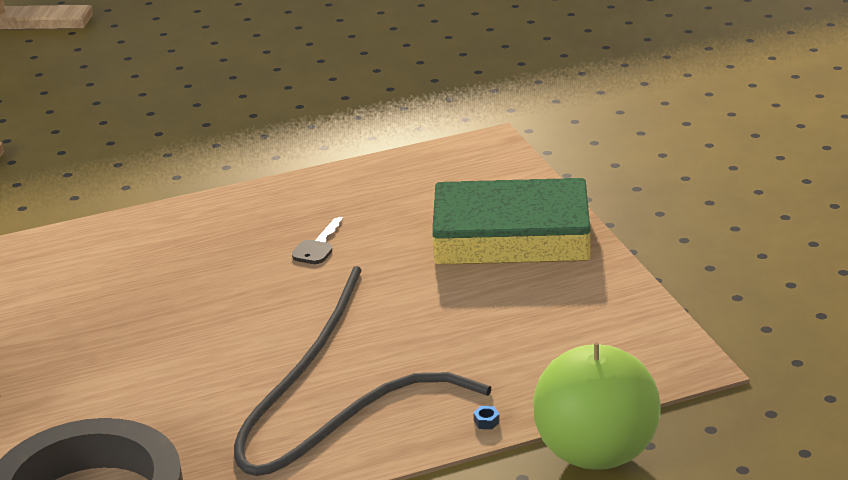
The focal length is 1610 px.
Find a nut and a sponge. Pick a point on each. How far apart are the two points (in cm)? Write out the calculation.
Nut: pixel (486, 417), depth ≈ 91.3 cm
Sponge: pixel (511, 221), depth ≈ 104.4 cm
Difference across the image ≈ 11.5 cm
Depth difference = 104.4 − 91.3 = 13.1 cm
Total distance = √(difference across the image² + depth difference²) = √(11.5² + 13.1²) = 17.4 cm
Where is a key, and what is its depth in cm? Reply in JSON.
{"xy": [317, 246], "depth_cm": 107.6}
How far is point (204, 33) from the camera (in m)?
1.40
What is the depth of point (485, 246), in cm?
104.3
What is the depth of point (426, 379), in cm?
94.1
